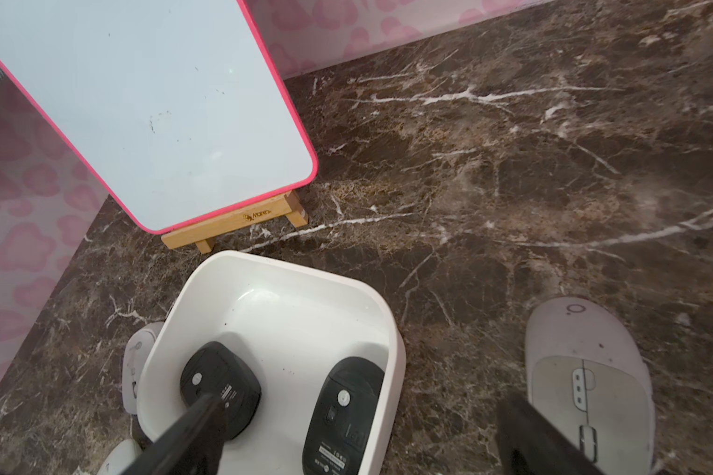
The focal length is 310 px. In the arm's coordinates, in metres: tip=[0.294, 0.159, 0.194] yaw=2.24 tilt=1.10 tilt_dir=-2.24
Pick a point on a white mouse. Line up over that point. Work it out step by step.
White mouse: at (588, 372)
Spot straight below the gripper: (458, 440)
Gap right in the picture ≈ 0.088 m
Gap up in the picture ≈ 0.030 m
Picture right, in the arm's axes = (cos(yaw), sin(yaw)) = (cos(2.24), sin(2.24)) = (-0.620, 0.784)
Picture up, in the arm's axes = (-sin(yaw), cos(yaw)) = (-0.784, -0.620)
Move = gap right × picture right + gap up × picture up = 0.088 × (-0.620, 0.784) + 0.030 × (-0.784, -0.620) = (-0.078, 0.050) m
Goal = tip + move = (0.294, 0.159) + (-0.078, 0.050) = (0.216, 0.209) m
Distance to move = √((-0.078)² + 0.050²) = 0.093 m
Lined up to begin with (within 0.02 m)? 0.093 ≥ 0.02, so no
